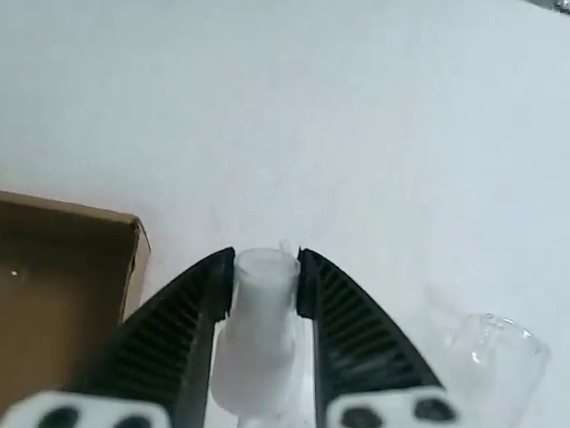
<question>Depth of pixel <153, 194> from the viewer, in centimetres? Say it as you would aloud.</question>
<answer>twenty-five centimetres</answer>
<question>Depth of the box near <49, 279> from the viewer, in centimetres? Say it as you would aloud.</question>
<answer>twenty-two centimetres</answer>
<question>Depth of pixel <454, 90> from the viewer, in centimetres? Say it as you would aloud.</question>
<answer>thirty-two centimetres</answer>
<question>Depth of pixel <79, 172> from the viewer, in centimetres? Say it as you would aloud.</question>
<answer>twenty-five centimetres</answer>
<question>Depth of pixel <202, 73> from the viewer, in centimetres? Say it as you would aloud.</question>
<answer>twenty-eight centimetres</answer>
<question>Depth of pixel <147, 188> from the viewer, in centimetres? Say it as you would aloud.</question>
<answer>twenty-five centimetres</answer>
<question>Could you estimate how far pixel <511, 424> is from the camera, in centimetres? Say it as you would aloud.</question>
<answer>twenty-four centimetres</answer>
